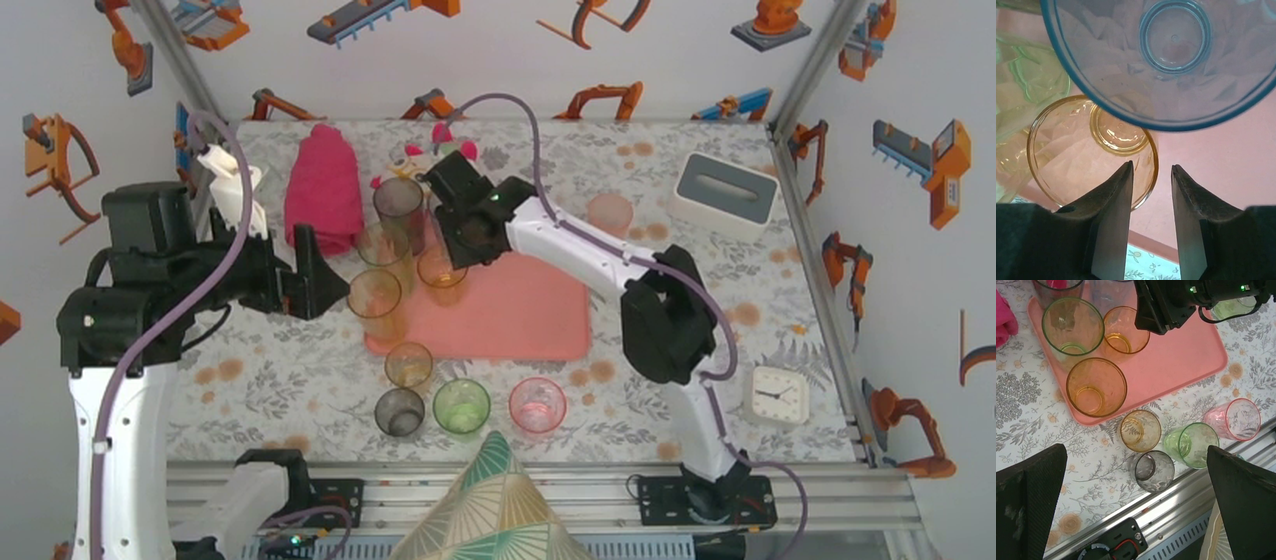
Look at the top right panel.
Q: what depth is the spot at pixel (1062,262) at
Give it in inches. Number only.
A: 1.9
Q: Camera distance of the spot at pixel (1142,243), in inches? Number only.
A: 10.7
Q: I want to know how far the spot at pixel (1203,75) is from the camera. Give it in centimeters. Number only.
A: 20.0
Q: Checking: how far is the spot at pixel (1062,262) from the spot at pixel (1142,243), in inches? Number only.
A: 9.7
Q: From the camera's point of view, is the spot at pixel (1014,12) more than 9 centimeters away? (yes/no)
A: Yes.
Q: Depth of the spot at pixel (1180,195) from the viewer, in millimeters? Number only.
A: 94
